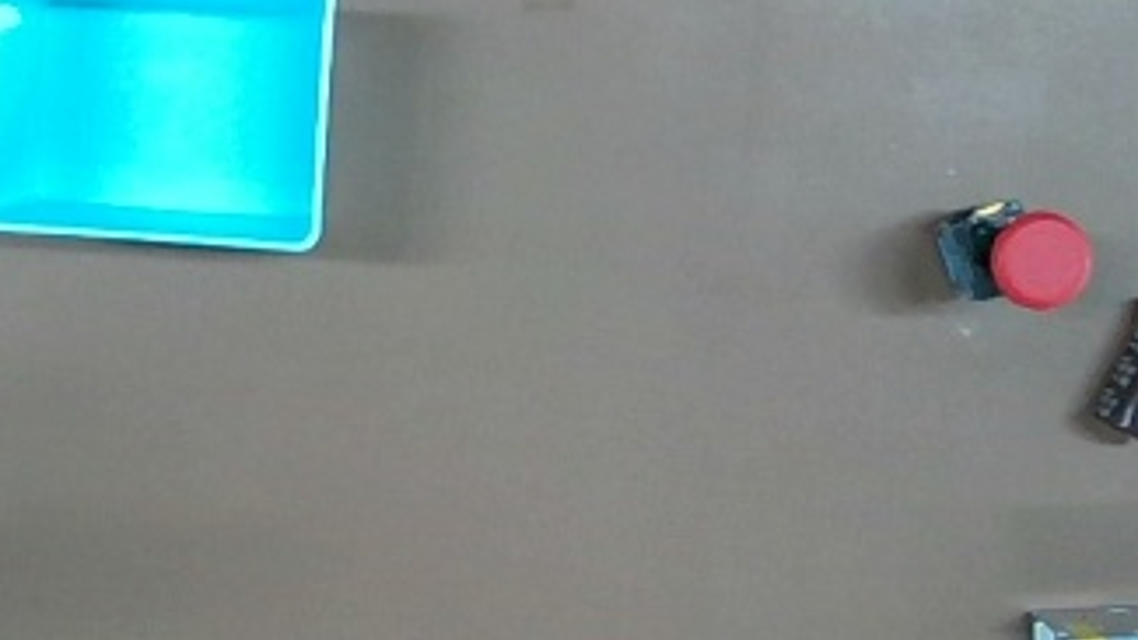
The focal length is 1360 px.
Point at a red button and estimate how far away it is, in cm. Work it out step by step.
Pixel: (1038, 257)
Endpoints: (1008, 227), (1077, 296)
Size in pixels = √((1077 - 1008)² + (296 - 227)²) = 98 px
Actual size ≈ 3.8 cm
Distance from the camera = focal length · actual size / size in pixels = 1360 · 3.8 / 98 = 52.7 cm
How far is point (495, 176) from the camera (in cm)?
60.7
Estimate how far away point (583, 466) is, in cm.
61.4
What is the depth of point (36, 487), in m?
0.617
